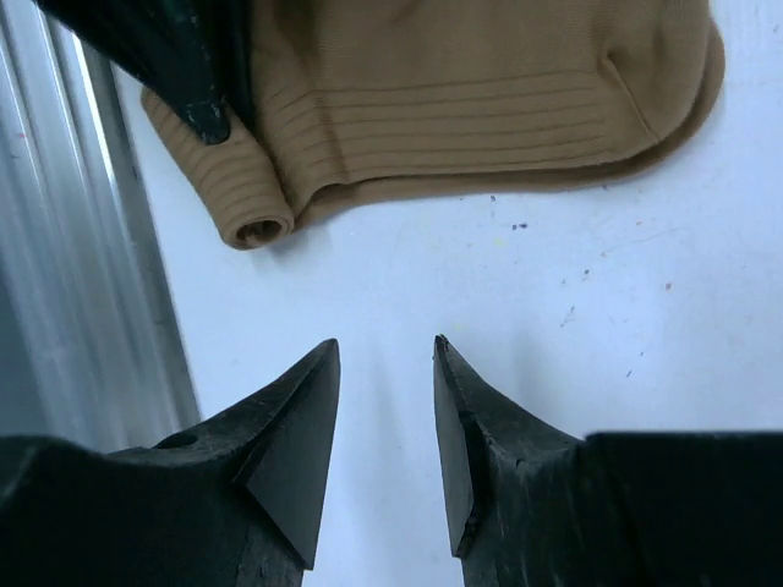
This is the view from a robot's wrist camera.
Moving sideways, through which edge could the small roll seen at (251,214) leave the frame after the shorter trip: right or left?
left

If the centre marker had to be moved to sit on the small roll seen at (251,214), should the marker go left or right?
left

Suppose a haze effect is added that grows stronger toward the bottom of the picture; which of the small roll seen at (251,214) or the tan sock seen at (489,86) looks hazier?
the small roll

